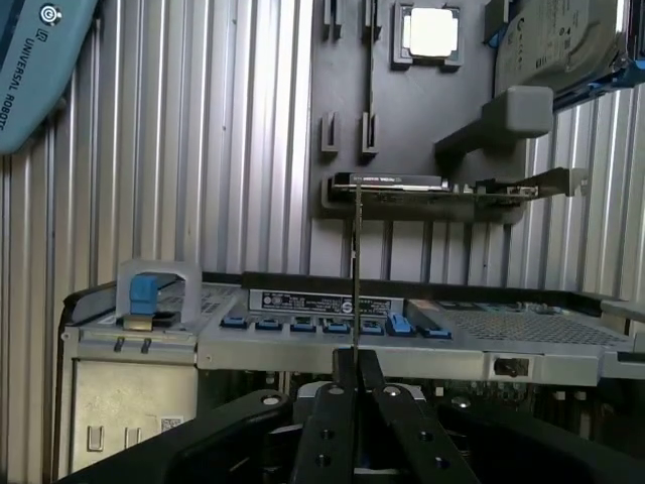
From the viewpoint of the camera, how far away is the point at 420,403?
10.3cm

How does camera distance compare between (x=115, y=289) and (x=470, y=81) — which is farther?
(x=470, y=81)

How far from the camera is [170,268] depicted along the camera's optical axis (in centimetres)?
24.2

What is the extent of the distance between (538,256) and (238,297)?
296mm

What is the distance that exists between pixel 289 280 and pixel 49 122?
0.866 feet

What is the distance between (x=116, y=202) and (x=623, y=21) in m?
0.40

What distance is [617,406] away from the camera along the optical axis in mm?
348

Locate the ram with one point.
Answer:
[357,272]

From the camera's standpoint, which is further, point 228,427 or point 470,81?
point 470,81

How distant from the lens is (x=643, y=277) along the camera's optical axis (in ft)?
1.31

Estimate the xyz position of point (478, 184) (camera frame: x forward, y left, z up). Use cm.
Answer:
(36.1, -14.3, 5.7)

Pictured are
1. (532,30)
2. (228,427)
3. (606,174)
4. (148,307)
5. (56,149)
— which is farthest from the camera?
(606,174)

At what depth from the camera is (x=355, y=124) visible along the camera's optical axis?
0.37 metres

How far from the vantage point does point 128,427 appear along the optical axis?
0.711ft

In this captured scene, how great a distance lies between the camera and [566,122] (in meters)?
0.39

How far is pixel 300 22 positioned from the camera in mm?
369

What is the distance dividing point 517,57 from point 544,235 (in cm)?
17.1

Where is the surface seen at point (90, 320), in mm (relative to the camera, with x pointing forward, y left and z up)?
(222, 130, -41)
